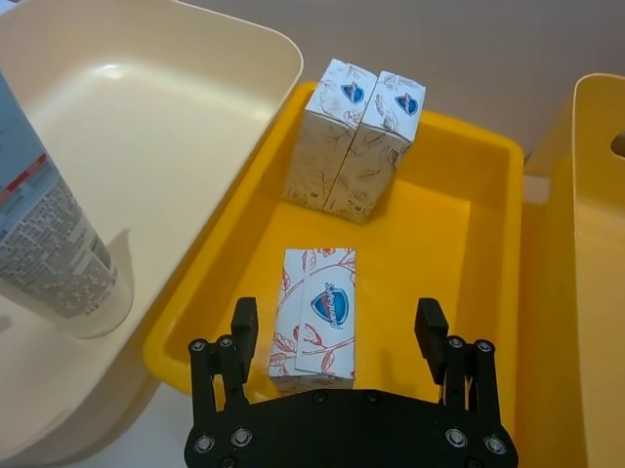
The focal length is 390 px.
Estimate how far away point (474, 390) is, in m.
0.134
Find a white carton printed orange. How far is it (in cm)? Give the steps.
Position in the image: (313, 348)
Edges: (276, 320), (354, 321)
Size in the image = sqrt((354 - 276)^2 + (321 - 320)^2) = 78 px
Real size ≈ 3.3 cm
Depth = focal length * real size / size in the image = 390 * 3.3 / 78 = 16.5 cm
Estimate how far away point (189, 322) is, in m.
0.209
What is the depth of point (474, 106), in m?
0.339
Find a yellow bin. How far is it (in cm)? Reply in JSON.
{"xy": [441, 238], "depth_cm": 31.9}
